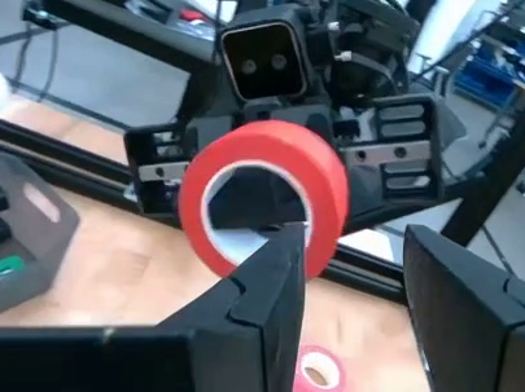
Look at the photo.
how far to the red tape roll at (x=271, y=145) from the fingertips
approx. 45 millimetres

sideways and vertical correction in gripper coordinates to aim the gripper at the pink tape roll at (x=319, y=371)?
4 millimetres to the left, 302 millimetres down

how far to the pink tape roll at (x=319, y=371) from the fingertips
approx. 388 millimetres

